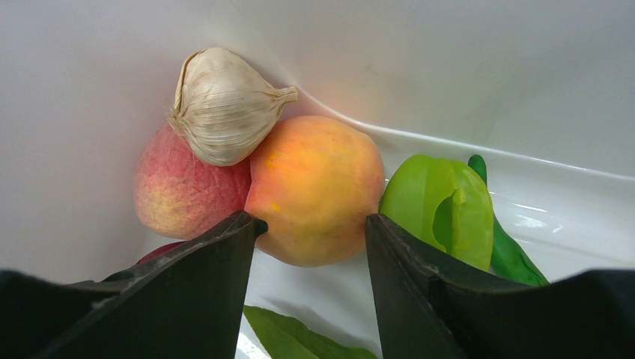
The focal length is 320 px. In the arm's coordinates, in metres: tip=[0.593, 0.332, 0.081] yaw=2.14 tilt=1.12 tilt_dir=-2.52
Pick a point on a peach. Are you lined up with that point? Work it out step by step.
Peach: pixel (316, 190)
Going straight down, the gripper lands at: (309, 217)
Gap right in the picture ≈ 0.005 m
Gap up in the picture ≈ 0.010 m
Picture right, in the arm's axes = (cos(yaw), sin(yaw)) = (cos(2.14), sin(2.14)) = (-0.539, 0.842)
Picture up, in the arm's axes = (-sin(yaw), cos(yaw)) = (-0.842, -0.539)
Move = gap right × picture right + gap up × picture up = 0.005 × (-0.539, 0.842) + 0.010 × (-0.842, -0.539) = (-0.011, -0.001) m
New position = tip + move = (0.593, 0.332) + (-0.011, -0.001) = (0.582, 0.331) m
Length of the move = √((-0.011)² + (-0.001)²) = 0.011 m
Lined up (within 0.02 m)? 0.011 < 0.02, so yes
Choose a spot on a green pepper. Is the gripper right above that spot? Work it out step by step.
Green pepper: pixel (437, 200)
Going straight down, the gripper lands at: (309, 217)
Gap right in the picture ≈ 0.056 m
Gap up in the picture ≈ 0.007 m
Picture right, in the arm's axes = (cos(yaw), sin(yaw)) = (cos(2.14), sin(2.14)) = (-0.539, 0.842)
Picture up, in the arm's axes = (-sin(yaw), cos(yaw)) = (-0.842, -0.539)
Move = gap right × picture right + gap up × picture up = 0.056 × (-0.539, 0.842) + 0.007 × (-0.842, -0.539) = (-0.036, 0.043) m
New position = tip + move = (0.593, 0.332) + (-0.036, 0.043) = (0.557, 0.375) m
Length of the move = √((-0.036)² + 0.043²) = 0.056 m
Lined up (within 0.02 m)? 0.056 ≥ 0.02, so no
